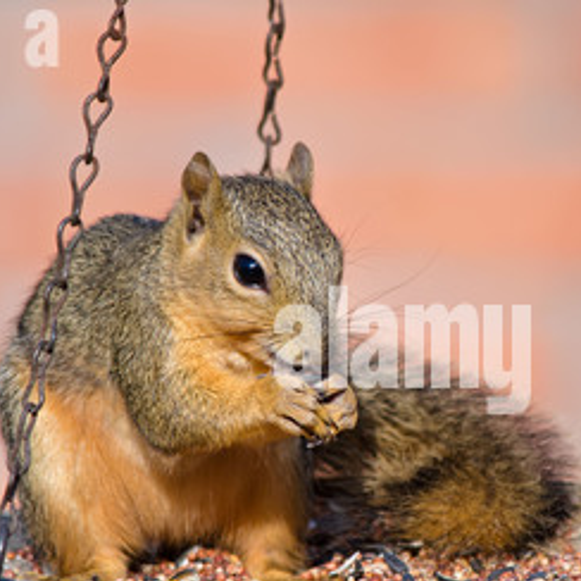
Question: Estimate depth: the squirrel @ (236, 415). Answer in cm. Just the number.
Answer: 71.7

